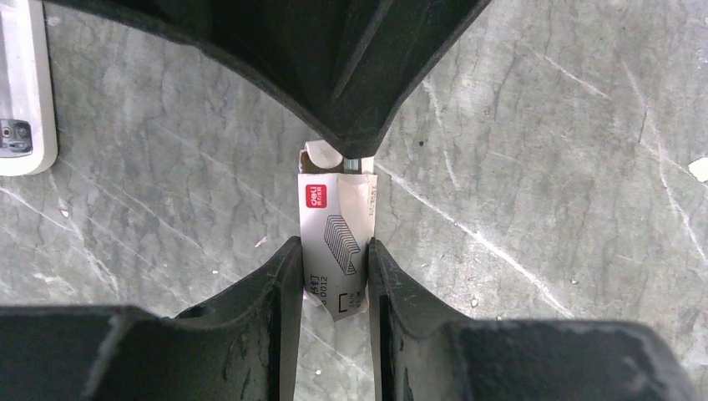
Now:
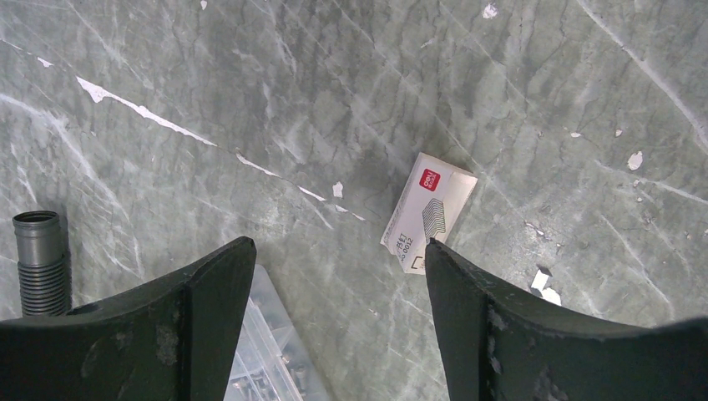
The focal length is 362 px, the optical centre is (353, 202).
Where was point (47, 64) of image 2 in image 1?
out of view
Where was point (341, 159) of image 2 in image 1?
hidden
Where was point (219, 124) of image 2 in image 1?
hidden
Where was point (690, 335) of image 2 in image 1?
on the gripper
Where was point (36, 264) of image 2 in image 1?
out of view
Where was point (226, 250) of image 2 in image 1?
on the gripper
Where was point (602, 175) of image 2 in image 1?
hidden
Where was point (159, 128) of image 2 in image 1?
out of view
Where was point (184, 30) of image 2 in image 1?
out of view
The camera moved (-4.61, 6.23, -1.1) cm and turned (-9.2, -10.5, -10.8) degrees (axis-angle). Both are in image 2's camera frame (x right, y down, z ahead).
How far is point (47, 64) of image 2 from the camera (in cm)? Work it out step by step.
Same point in image 1: out of view, so can't triangulate
Depth ~ 22.2 cm
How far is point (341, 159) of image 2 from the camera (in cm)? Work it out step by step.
Same point in image 1: hidden, so can't triangulate
Depth ~ 19.4 cm
